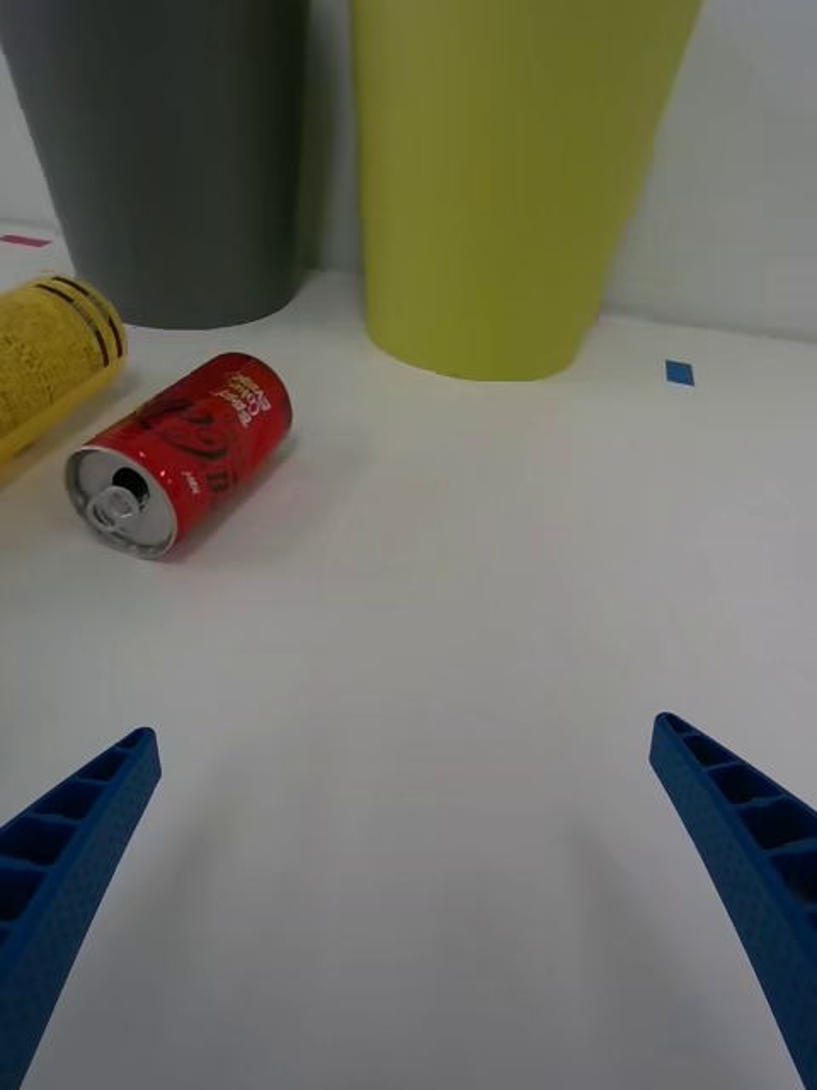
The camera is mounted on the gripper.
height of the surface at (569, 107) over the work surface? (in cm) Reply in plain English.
It's 15.7 centimetres up.
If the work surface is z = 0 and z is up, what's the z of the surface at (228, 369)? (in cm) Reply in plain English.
Its height is 5.3 centimetres.
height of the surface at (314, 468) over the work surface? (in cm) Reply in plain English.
It's 0.0 centimetres up.
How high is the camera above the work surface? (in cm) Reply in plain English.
The camera is at 19.3 centimetres.
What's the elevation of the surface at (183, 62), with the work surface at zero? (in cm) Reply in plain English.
Its height is 15.6 centimetres.
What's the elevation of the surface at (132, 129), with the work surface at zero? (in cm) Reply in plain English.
Its height is 12.3 centimetres.
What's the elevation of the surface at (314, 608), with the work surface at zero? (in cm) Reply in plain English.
It's 0.0 centimetres up.
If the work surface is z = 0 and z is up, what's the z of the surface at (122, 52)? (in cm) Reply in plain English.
It's 15.9 centimetres up.
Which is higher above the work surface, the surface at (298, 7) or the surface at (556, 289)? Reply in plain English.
The surface at (298, 7) is higher.
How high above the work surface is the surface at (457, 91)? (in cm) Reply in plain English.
It's 15.9 centimetres up.
